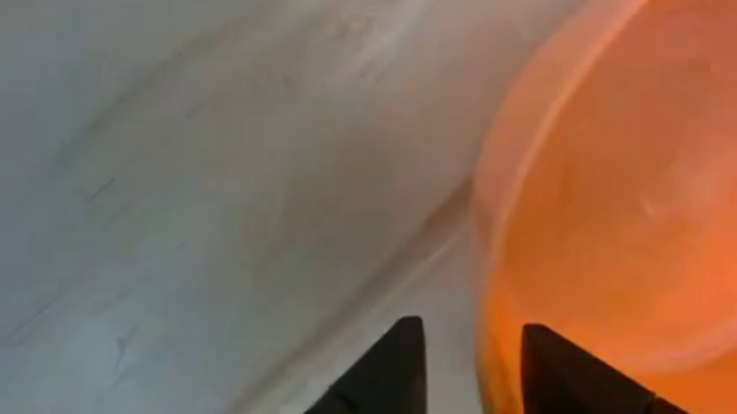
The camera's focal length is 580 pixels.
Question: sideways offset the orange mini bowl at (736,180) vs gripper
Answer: Right by 56 mm.

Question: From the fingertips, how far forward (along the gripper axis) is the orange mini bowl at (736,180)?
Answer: 25 mm.

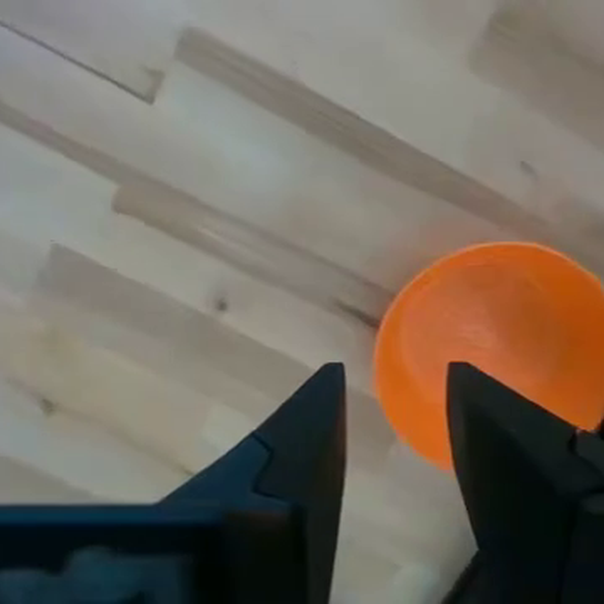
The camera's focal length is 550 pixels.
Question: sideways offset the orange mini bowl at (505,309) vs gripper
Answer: Right by 69 mm.

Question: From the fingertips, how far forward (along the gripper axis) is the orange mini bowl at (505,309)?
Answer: 175 mm.

